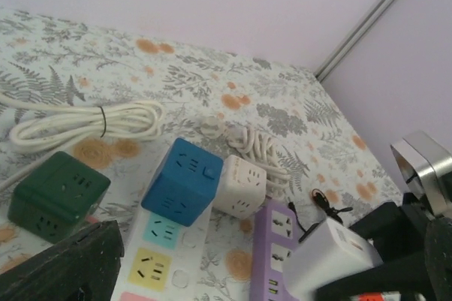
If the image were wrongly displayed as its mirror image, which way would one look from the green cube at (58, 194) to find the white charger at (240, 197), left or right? left
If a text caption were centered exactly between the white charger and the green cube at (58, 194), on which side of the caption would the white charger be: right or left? right
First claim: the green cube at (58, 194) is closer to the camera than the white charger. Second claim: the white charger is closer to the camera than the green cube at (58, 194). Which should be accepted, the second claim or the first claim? the first claim
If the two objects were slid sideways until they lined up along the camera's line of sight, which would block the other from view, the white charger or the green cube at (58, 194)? the green cube
